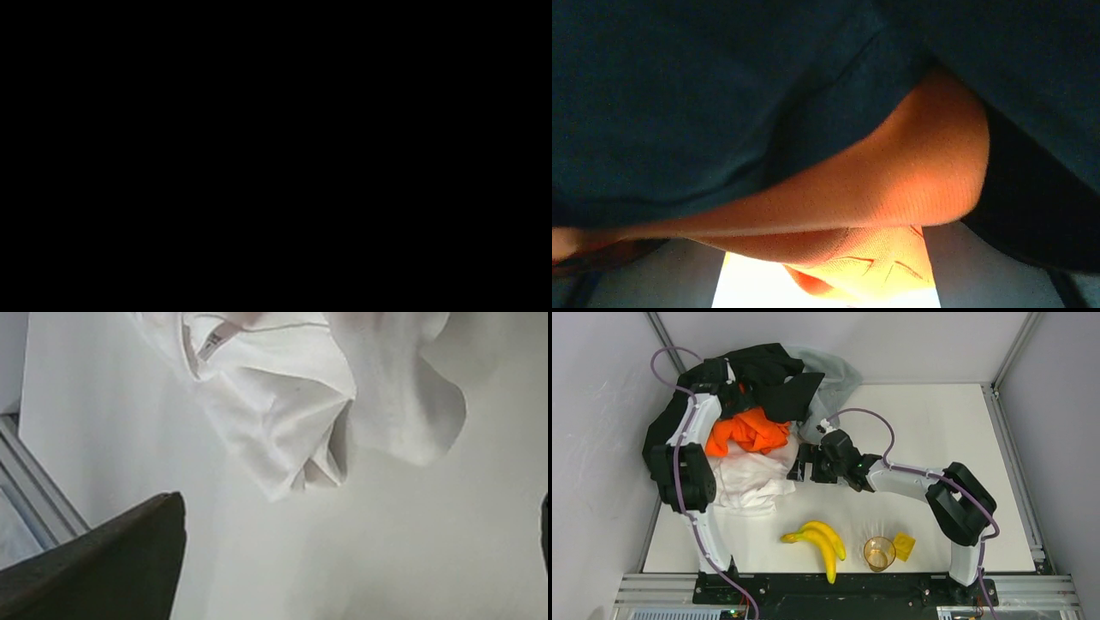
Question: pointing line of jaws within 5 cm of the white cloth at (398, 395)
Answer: yes

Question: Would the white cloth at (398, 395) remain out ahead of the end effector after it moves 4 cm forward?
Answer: yes

